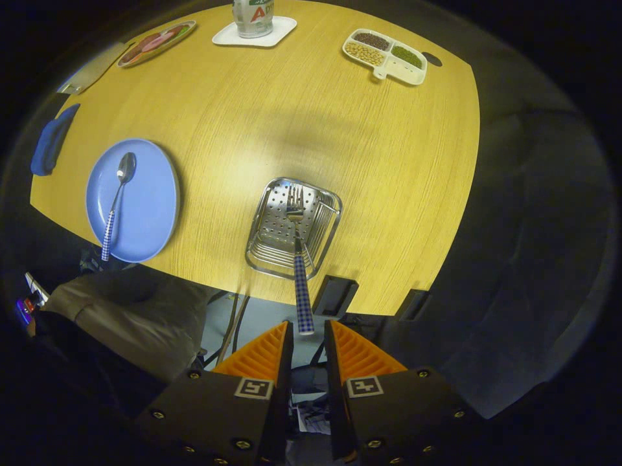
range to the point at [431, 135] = 27 cm
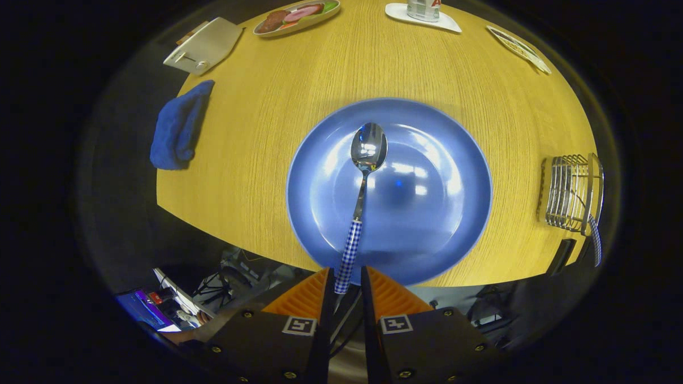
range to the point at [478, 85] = 15 cm
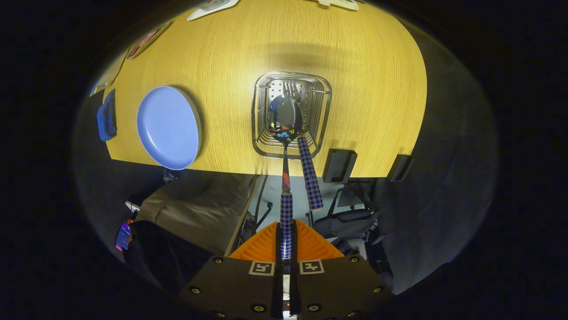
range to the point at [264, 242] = 10 cm
